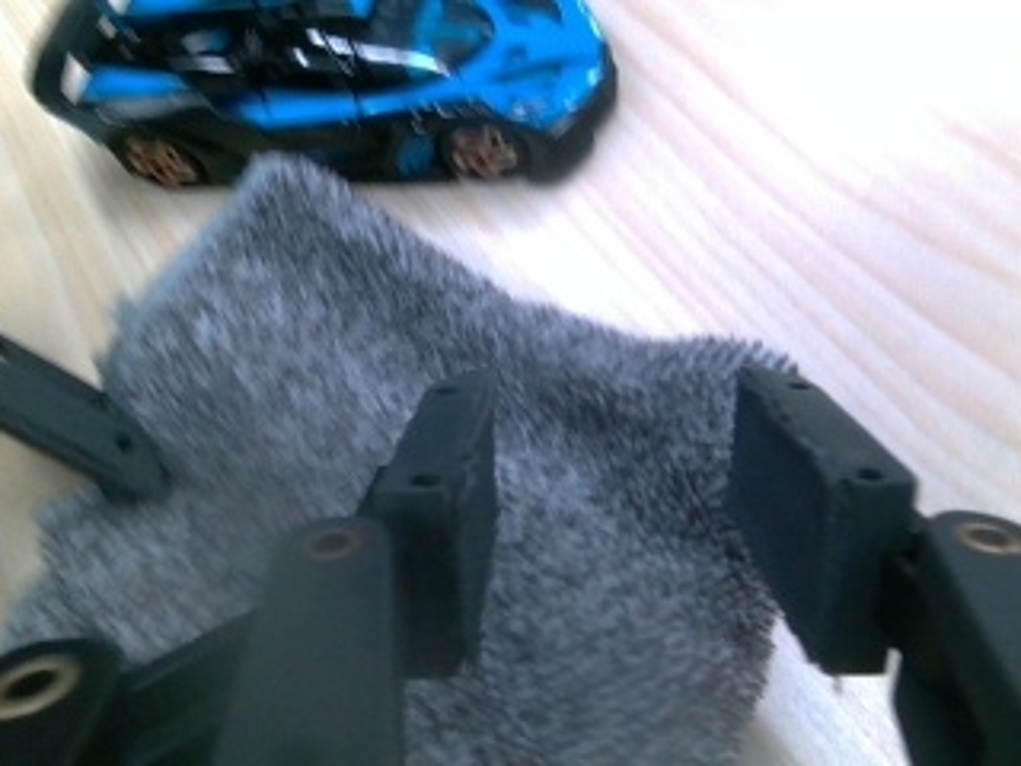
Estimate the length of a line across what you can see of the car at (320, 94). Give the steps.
Actual span ≈ 14.7 cm
Edges: (33, 94), (614, 94)
Span in pixels = 614 − 33 = 581 px
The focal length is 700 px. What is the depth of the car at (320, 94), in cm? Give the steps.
Depth = focal length × actual span / span in pixels = 700 × 14.7 / 581 = 17.7 cm
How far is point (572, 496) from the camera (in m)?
0.111
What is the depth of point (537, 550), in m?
0.104
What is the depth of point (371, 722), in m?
0.045
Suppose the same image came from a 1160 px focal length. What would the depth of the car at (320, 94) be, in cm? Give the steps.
Depth = focal length × actual span / span in pixels = 1160 × 14.7 / 581 = 29.3 cm
